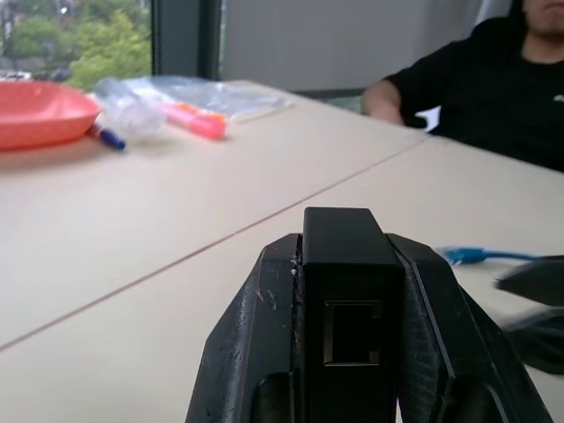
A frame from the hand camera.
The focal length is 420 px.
Report the depth value at the small flat matte-black box seen at 350,323. Roughly is fine.
=> 7 cm
Find the depth of point 483,79. Roughly is fine.
=> 90 cm
How far apart, point to point, are point 492,99 and the small flat matte-black box seen at 350,323? Roughly is fine.
=> 95 cm
How far is point 463,308 from point 483,79? Roughly is fine.
=> 98 cm
i need the depth for point 357,421
Roughly is fine.
=> 8 cm
